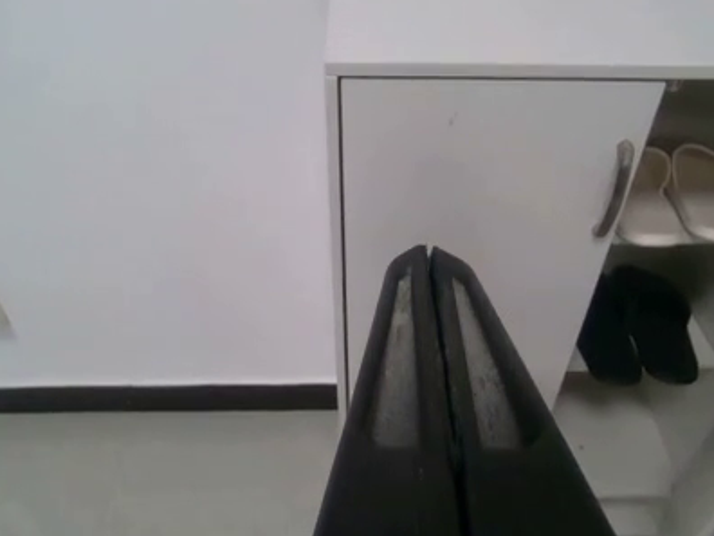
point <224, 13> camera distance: 74.1 centimetres
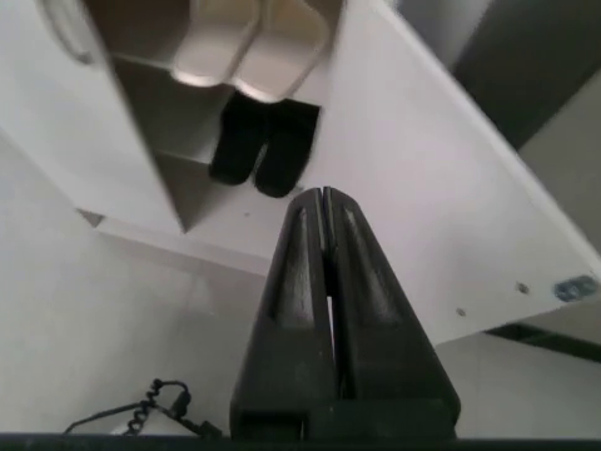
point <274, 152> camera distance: 78.9 centimetres
